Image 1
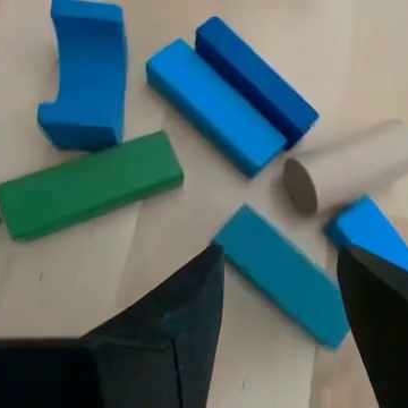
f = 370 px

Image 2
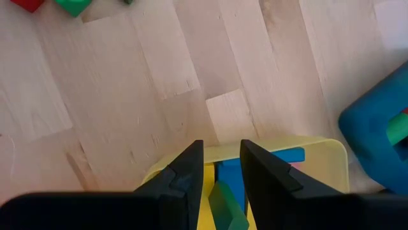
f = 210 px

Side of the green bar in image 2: right.
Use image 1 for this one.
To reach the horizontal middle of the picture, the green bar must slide right.
